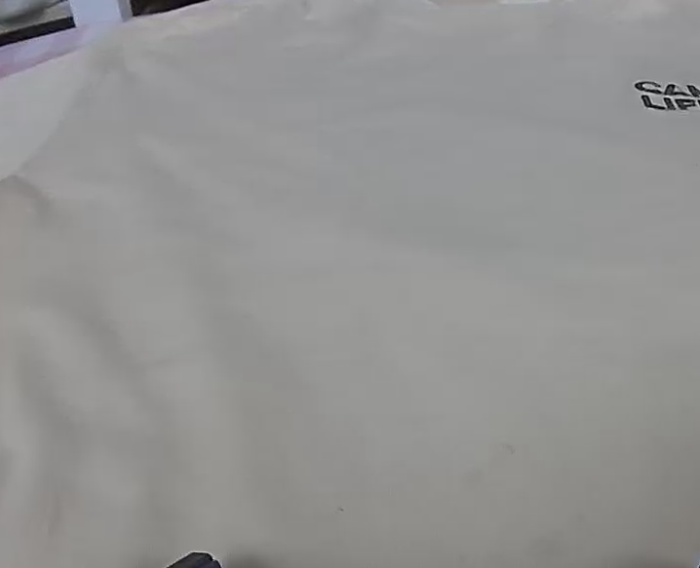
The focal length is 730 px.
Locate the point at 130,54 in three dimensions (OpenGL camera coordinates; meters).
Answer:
(-0.134, 0.139, -0.411)

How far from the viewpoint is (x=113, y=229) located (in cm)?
26.2

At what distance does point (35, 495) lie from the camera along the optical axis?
17.2 centimetres

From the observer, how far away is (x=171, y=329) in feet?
0.700

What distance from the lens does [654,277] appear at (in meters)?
0.207

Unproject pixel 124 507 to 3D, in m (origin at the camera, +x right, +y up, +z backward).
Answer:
(-0.056, -0.052, -0.166)

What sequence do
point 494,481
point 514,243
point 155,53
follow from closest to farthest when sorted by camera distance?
point 494,481, point 514,243, point 155,53

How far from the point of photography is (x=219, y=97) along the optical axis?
33.9cm

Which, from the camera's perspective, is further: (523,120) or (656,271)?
(523,120)

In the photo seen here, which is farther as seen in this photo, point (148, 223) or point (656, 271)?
point (148, 223)

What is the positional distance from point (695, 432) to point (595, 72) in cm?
21.0

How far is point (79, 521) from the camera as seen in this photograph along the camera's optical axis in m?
0.164

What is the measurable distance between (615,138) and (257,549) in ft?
0.680

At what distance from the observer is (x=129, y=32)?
44.2 cm

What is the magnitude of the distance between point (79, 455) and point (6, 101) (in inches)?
11.63

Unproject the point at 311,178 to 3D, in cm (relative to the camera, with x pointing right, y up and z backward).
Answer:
(-1.5, 3.9, -26.8)

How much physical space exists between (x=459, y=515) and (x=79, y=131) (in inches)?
10.78

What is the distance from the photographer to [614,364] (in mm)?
182

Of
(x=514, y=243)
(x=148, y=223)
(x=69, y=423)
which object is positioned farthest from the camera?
(x=148, y=223)

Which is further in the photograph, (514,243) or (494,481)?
(514,243)

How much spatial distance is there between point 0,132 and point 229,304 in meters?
0.227

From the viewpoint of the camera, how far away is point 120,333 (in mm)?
215

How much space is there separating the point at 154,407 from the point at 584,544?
115 millimetres
